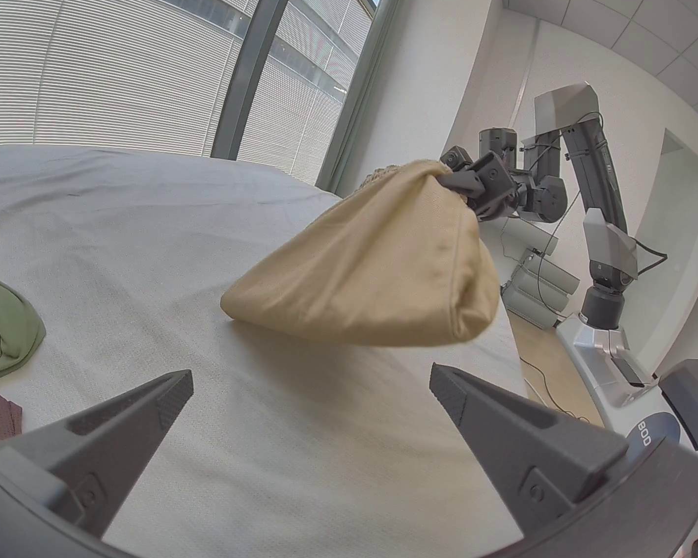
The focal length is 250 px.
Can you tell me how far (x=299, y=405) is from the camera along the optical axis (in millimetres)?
223

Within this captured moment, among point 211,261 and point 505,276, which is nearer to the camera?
point 211,261

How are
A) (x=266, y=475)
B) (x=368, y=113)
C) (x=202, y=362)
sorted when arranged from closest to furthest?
1. (x=266, y=475)
2. (x=202, y=362)
3. (x=368, y=113)

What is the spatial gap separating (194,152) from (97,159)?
0.75 metres

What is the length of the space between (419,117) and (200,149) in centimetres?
164.4

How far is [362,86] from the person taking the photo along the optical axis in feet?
5.46

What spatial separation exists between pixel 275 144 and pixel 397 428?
178.9cm

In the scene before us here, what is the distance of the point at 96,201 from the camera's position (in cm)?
31.8

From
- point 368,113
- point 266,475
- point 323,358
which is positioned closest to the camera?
point 266,475

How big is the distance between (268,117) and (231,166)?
56.8cm

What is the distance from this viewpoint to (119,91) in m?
0.61

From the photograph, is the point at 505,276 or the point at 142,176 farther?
the point at 505,276

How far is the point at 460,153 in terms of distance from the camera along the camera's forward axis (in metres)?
0.29

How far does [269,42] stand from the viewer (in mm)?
966

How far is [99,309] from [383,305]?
27.1 centimetres

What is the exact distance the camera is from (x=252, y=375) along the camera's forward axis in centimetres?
22.6

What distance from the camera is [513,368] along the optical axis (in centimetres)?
44.7

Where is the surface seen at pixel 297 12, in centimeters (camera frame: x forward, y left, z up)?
(102.6, 25.0, 162.8)

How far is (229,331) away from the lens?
0.26m

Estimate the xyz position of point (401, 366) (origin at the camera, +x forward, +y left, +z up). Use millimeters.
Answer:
(333, -70, -115)

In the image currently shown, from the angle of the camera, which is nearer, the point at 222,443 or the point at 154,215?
the point at 222,443

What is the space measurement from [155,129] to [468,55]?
2.23 meters

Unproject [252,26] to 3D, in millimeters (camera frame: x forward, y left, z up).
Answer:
(911, 480, 1385)
